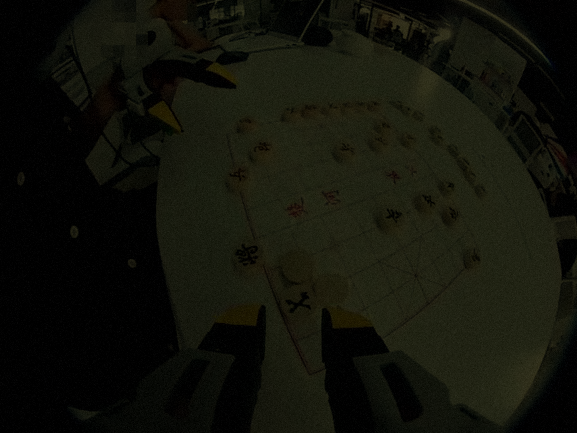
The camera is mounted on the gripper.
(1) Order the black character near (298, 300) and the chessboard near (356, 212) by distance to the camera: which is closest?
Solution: The black character
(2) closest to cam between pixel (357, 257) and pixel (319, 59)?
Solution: Pixel (357, 257)
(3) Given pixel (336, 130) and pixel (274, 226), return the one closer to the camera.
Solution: Pixel (274, 226)
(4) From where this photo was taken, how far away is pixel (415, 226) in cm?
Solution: 17.0 cm
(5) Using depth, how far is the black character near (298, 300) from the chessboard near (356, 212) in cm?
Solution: 9.9 cm
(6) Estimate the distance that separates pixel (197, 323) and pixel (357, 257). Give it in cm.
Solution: 15.0 cm
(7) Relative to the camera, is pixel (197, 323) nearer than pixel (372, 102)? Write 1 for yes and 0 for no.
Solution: 1
